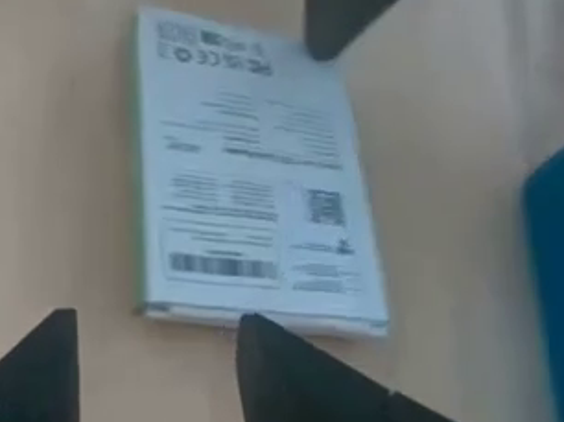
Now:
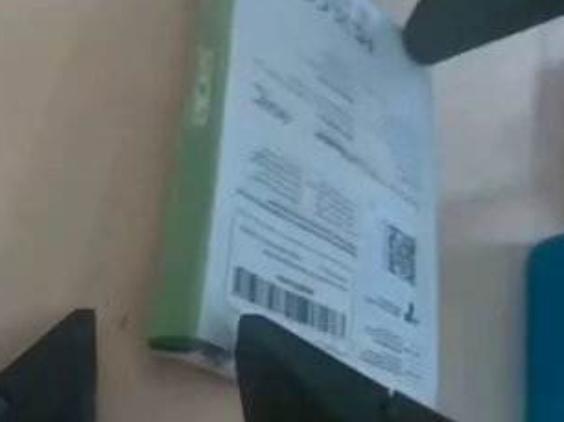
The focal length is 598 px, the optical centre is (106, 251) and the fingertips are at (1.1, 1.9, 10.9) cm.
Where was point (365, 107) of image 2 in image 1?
[270, 115]
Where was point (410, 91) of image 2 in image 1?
[318, 85]
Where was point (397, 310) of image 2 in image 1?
[327, 247]
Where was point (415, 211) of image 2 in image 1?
[337, 171]
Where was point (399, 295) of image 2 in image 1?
[327, 237]
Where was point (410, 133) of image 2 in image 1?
[322, 117]
